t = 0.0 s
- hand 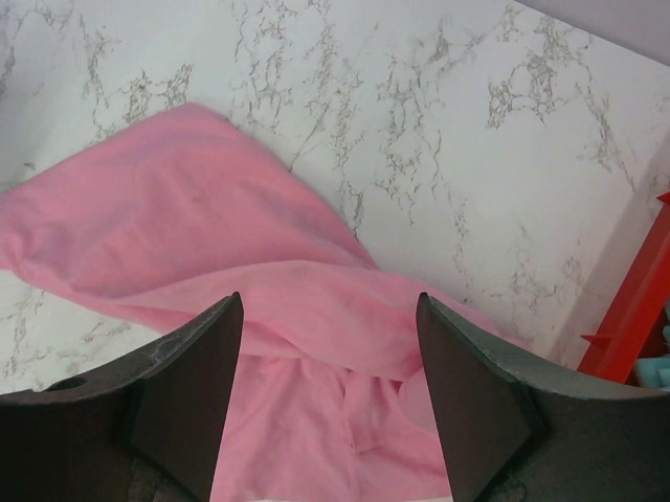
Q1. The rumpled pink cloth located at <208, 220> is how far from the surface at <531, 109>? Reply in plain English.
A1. The segment joining the surface at <531, 109> and the rumpled pink cloth located at <208, 220> has a length of 12.8 inches.

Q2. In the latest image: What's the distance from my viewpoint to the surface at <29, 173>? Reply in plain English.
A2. Measured from the camera, the surface at <29, 173> is 16.3 inches away.

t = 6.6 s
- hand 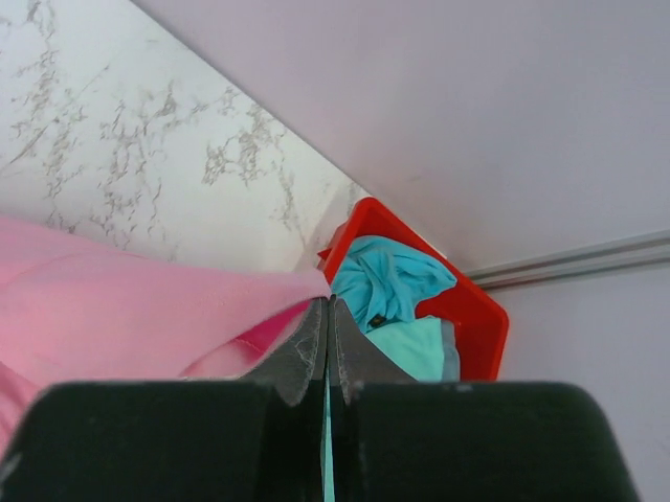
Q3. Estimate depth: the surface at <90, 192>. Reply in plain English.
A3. Looking through the camera, the surface at <90, 192> is about 15.9 inches away.

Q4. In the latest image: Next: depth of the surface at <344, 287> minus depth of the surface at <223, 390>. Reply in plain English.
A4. The surface at <344, 287> sits deeper in the scene than the surface at <223, 390>, by 17.0 inches.

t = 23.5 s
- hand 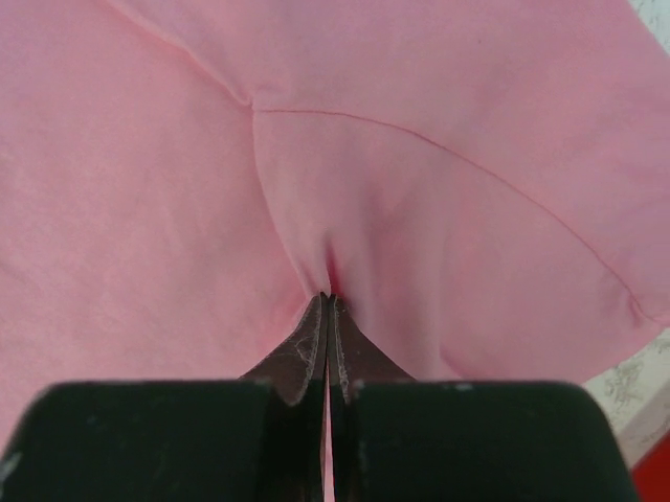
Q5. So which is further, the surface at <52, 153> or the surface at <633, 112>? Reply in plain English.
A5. Of the surface at <52, 153> and the surface at <633, 112>, the one farther from the camera is the surface at <633, 112>.

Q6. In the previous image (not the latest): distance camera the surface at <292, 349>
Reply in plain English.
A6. The camera sees the surface at <292, 349> at a depth of 3.8 inches.

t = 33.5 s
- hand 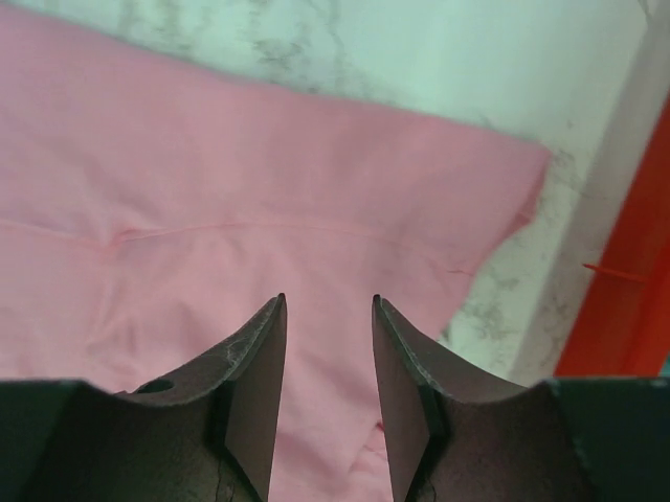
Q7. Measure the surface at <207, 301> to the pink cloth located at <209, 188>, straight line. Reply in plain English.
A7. The surface at <207, 301> and the pink cloth located at <209, 188> sit about 2.7 inches from each other.

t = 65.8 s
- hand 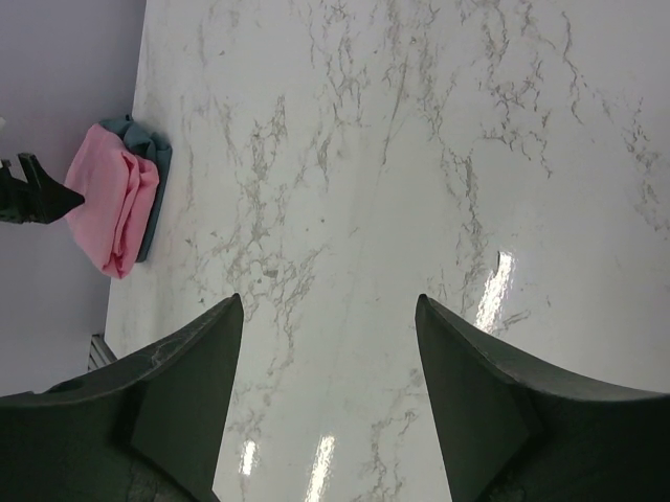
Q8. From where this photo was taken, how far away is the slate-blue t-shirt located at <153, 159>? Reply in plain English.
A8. The camera is separated from the slate-blue t-shirt located at <153, 159> by 23.4 inches.

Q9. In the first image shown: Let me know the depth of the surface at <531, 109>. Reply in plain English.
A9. Along the camera's viewing axis, the surface at <531, 109> is 15.5 inches out.

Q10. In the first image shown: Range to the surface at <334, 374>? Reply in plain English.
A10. The distance from the camera to the surface at <334, 374> comes out to 14.1 inches.

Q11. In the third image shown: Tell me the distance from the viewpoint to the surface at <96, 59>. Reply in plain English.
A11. Seen from the camera, the surface at <96, 59> lies at a depth of 5.3 inches.

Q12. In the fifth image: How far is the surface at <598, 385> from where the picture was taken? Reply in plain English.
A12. The range from the camera to the surface at <598, 385> is 2.9 inches.

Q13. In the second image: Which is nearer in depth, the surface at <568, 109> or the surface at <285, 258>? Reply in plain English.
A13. Between the surface at <285, 258> and the surface at <568, 109>, the nearer to the camera turns out to be the surface at <568, 109>.

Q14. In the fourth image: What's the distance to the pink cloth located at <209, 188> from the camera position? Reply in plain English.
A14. The estimated depth of the pink cloth located at <209, 188> from the camera is 9.7 inches.

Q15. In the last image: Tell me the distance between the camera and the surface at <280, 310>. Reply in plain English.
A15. Measured from the camera, the surface at <280, 310> is 16.6 inches away.

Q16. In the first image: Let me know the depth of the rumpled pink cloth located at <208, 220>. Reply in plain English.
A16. The camera sees the rumpled pink cloth located at <208, 220> at a depth of 14.7 inches.

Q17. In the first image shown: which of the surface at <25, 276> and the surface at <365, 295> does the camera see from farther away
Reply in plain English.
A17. Of the surface at <25, 276> and the surface at <365, 295>, the camera is farther from the surface at <25, 276>.

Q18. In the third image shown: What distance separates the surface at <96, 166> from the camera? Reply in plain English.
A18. The range from the camera to the surface at <96, 166> is 5.6 inches.

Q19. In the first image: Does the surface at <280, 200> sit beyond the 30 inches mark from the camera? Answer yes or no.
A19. No

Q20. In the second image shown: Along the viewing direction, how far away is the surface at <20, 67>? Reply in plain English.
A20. The surface at <20, 67> sits 15.5 inches from the camera.

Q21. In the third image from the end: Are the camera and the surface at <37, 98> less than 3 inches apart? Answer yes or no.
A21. No

